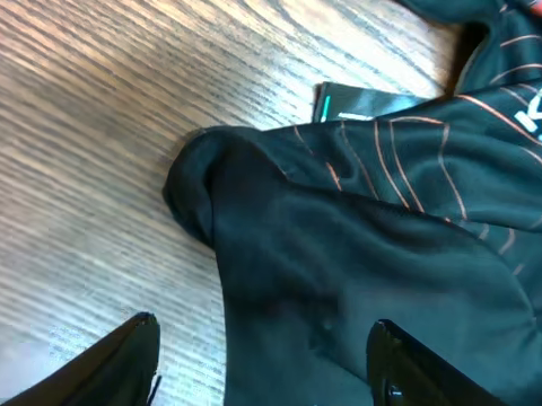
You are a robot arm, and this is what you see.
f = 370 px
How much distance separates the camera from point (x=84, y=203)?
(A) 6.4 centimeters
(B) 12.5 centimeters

(B)

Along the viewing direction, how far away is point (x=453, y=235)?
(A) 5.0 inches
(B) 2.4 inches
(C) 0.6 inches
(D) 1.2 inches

(A)

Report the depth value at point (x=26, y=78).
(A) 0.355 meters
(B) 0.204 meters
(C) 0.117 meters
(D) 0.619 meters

(C)

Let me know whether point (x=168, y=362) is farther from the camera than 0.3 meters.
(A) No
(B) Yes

(A)

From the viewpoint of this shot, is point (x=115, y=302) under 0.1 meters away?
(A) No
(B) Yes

(A)

